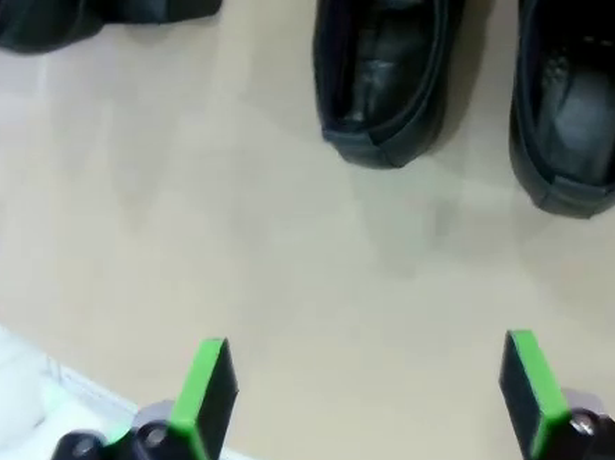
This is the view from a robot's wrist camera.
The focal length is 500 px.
Depth estimate for pixel column 379, row 413, please.
A) 371 mm
B) 1410 mm
C) 723 mm

A

Depth estimate for pixel column 326, row 38, please.
A) 376 mm
B) 576 mm
C) 160 mm
D) 246 mm

D

Depth estimate for pixel column 96, row 117, please.
A) 219 mm
B) 439 mm

B

